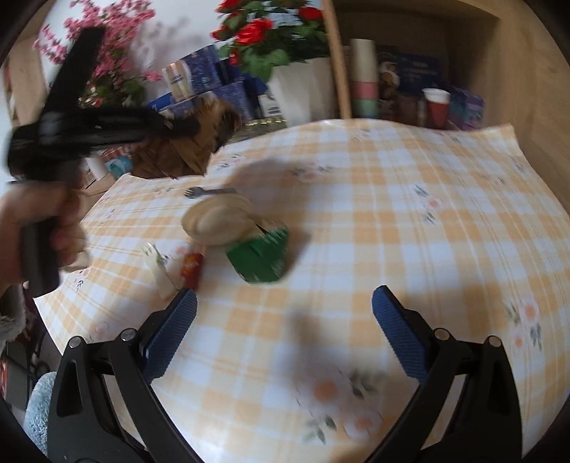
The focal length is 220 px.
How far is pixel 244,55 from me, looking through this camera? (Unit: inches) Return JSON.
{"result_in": 14.0}
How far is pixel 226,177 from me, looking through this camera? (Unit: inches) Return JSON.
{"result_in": 14.7}
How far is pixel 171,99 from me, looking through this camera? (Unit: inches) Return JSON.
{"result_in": 28.2}
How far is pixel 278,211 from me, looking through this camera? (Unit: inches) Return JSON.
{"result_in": 10.8}
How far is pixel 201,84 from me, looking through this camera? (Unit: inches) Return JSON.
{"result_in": 23.5}
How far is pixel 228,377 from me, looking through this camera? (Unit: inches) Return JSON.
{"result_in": 5.5}
